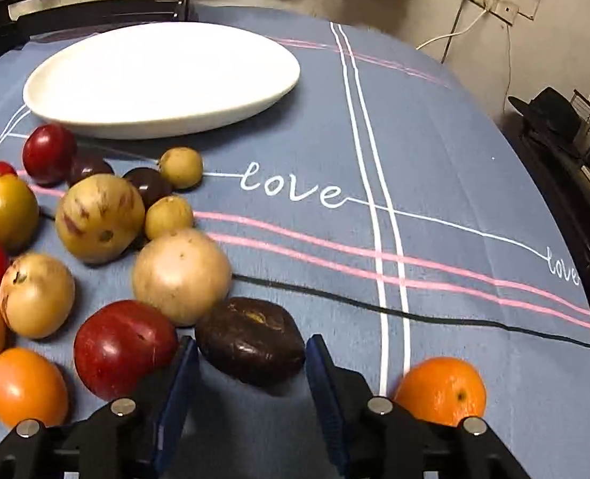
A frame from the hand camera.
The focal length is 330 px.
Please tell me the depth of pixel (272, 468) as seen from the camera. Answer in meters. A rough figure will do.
Around 0.11 m
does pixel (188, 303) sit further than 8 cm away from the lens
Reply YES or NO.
YES
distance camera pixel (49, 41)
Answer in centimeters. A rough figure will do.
Around 34 cm
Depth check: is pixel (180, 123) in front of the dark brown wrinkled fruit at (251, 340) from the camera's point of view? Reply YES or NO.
NO
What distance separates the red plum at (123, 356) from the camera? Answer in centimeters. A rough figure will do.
Around 9 cm
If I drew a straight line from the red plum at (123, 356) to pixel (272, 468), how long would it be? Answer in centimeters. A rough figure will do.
Around 7 cm
